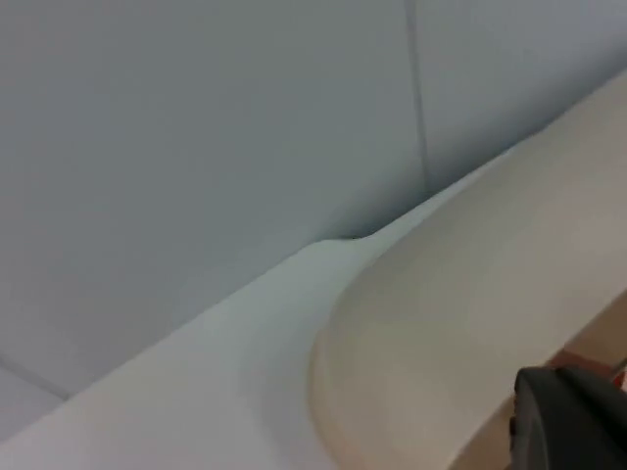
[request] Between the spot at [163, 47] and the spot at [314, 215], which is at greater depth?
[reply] the spot at [314, 215]
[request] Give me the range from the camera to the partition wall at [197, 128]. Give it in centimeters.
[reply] 40.9 cm
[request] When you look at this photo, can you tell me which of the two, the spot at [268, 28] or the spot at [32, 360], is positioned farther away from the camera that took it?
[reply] the spot at [32, 360]
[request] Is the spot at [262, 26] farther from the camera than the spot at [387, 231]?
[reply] no
